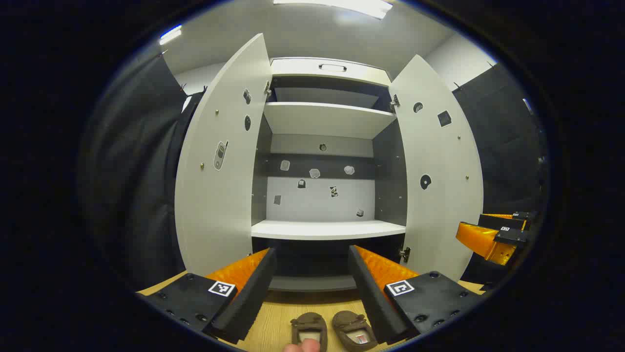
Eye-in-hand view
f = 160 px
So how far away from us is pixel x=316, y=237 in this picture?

39.7 cm.

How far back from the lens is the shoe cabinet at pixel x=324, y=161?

76.2 cm.

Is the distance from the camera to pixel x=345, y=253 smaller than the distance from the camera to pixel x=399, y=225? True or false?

False.

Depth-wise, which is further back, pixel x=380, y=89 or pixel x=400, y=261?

Pixel x=380, y=89.

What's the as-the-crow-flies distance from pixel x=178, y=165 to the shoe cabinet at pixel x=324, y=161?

66.4 cm.

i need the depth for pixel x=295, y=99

68.0 cm.

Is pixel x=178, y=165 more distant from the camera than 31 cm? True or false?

False.

